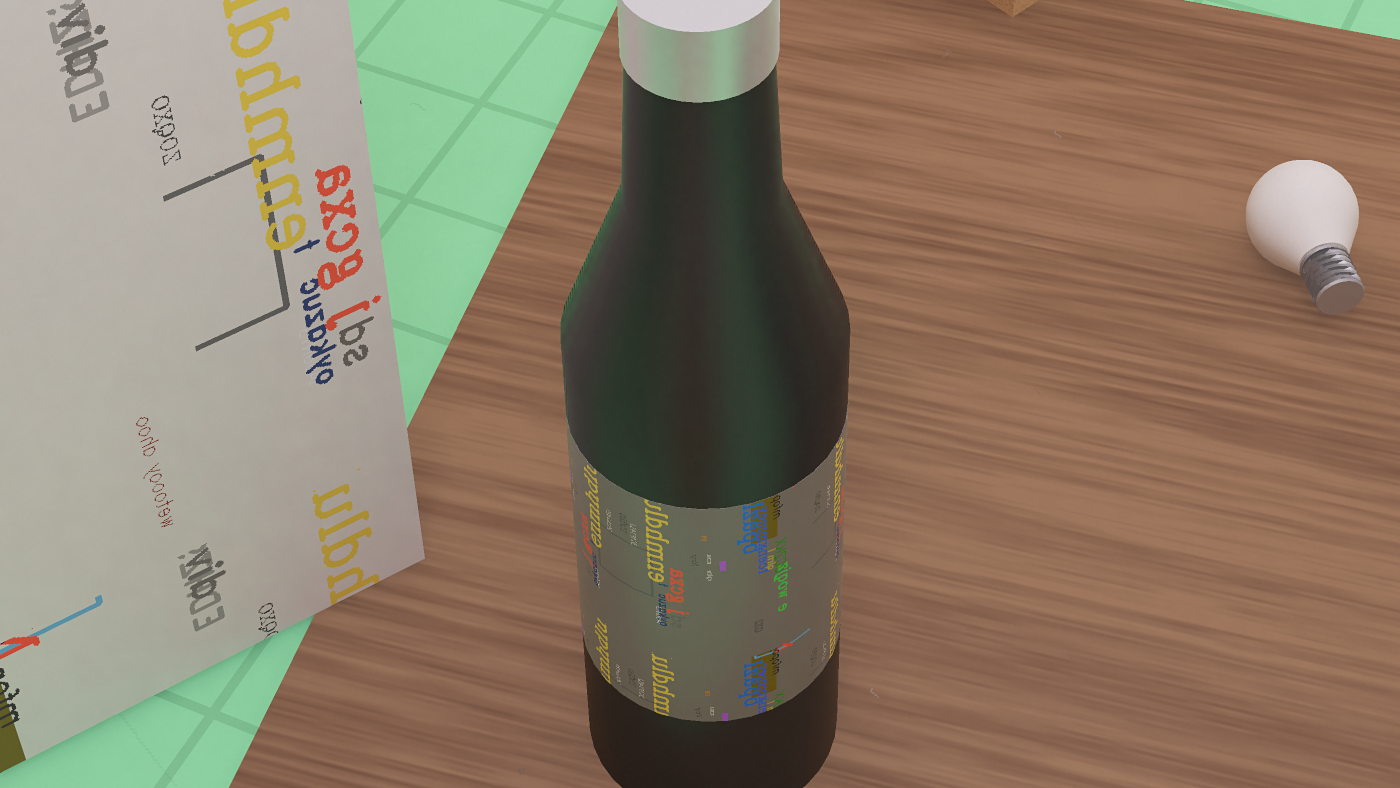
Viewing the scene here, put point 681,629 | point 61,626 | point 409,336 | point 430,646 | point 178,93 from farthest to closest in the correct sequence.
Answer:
point 409,336 → point 430,646 → point 61,626 → point 681,629 → point 178,93

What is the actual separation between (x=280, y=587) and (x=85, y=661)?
0.051 m

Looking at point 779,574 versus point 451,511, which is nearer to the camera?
point 779,574

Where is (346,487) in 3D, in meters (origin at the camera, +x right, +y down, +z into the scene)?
(-0.085, 0.023, 0.696)

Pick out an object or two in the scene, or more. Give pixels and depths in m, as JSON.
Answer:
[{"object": "bottle", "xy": [707, 423], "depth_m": 0.576}]

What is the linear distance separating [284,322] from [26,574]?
8.2 centimetres

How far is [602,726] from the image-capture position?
0.677 metres

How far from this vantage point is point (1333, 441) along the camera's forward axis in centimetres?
75.5

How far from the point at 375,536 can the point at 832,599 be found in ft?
0.429

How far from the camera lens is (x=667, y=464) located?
58.5 centimetres

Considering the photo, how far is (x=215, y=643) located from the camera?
706mm

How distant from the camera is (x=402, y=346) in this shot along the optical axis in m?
0.786

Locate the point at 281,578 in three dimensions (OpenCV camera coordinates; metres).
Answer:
(-0.102, 0.045, 0.705)

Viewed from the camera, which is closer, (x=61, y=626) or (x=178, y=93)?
(x=178, y=93)

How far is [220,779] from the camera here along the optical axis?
69.2 cm

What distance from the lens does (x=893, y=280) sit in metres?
0.796

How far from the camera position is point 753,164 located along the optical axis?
547 mm

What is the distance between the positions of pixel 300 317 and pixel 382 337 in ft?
0.086
